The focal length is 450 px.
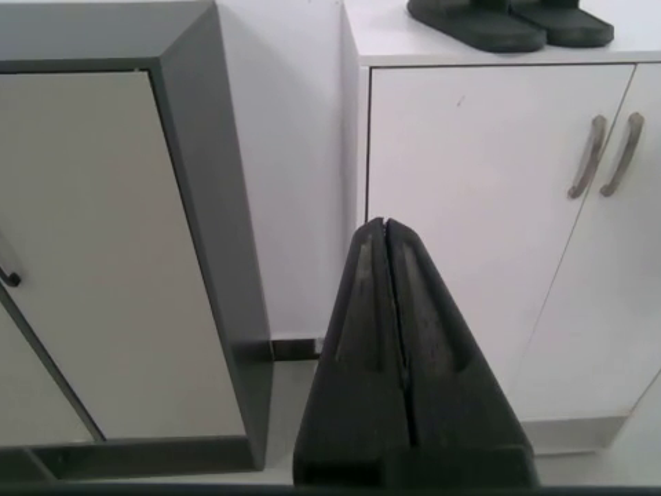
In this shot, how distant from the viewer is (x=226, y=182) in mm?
602

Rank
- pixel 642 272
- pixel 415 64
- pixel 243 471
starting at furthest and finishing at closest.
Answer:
pixel 243 471 → pixel 642 272 → pixel 415 64

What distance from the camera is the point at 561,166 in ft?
1.457

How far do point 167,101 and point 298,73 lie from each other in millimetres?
260

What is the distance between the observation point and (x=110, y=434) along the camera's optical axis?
73.8 cm

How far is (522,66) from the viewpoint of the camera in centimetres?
38.5

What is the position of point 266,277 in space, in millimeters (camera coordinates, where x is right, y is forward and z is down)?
(-119, 855, 56)

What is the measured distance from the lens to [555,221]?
488 mm

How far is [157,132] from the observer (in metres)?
0.402

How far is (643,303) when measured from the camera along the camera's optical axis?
1.877 ft

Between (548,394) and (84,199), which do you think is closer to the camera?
(84,199)

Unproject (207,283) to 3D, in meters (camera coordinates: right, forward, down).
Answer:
(-0.142, 0.528, 0.041)

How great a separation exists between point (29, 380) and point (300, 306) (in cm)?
45.9

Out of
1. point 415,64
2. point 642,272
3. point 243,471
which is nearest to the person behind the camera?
point 415,64

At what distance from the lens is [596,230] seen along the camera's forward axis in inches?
19.48

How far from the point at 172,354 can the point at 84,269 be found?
165 mm

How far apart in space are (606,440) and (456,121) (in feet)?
2.514

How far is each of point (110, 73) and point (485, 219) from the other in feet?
1.249

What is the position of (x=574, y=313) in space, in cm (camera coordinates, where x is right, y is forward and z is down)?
(32.7, 58.4, 8.7)

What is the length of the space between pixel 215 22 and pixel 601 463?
1.012 m

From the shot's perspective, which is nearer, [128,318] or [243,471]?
[128,318]

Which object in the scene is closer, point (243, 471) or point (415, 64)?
point (415, 64)

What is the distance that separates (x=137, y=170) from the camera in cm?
42.4
